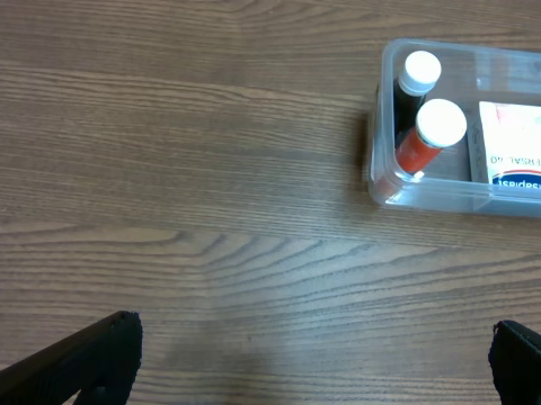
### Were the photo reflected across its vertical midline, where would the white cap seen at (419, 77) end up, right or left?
Left

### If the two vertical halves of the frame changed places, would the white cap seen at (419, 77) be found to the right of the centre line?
No

